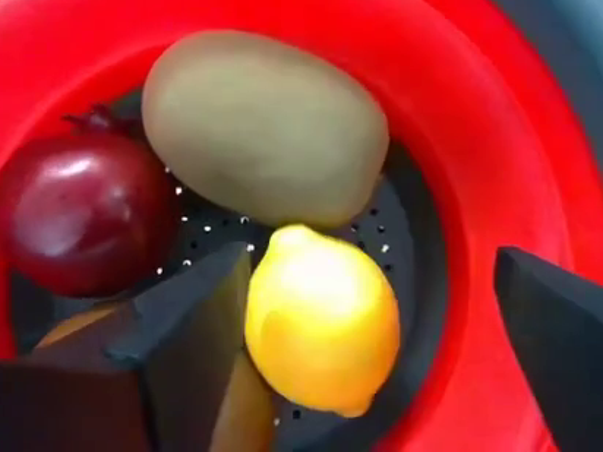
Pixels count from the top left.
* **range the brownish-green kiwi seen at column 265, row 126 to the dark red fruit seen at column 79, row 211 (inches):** 2
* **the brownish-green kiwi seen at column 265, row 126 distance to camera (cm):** 12
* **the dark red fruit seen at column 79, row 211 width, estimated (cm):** 4
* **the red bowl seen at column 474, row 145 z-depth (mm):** 129
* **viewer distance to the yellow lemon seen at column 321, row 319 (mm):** 115
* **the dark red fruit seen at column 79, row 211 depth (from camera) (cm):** 12
